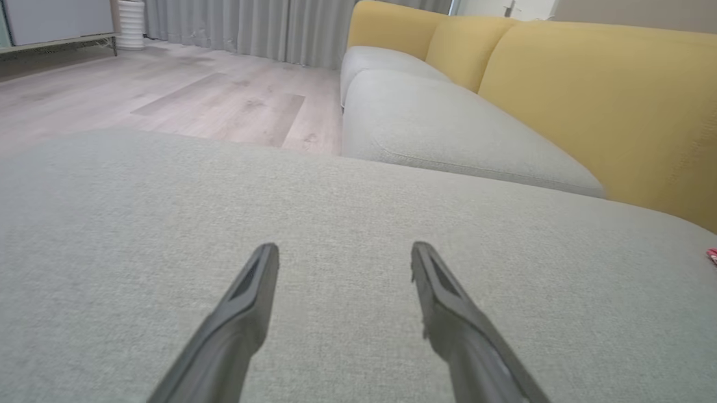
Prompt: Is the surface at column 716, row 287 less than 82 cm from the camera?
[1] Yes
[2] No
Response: 1

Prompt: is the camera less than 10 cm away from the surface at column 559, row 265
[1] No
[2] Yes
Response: 1

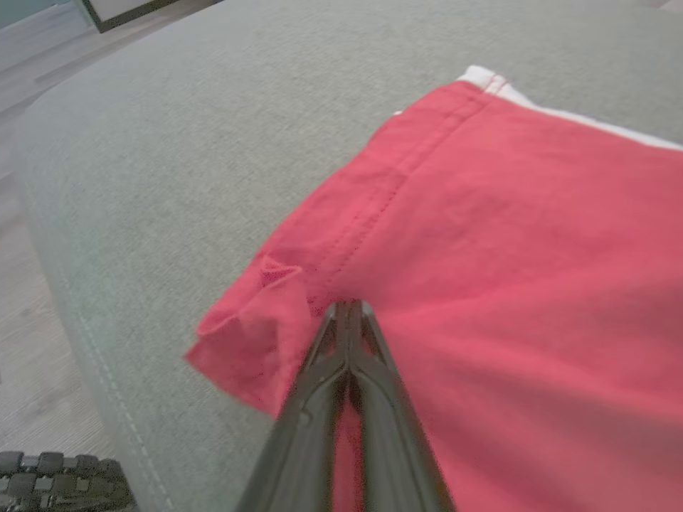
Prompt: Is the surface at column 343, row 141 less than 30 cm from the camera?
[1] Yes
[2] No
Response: 1

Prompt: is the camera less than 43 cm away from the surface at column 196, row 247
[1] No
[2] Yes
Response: 2

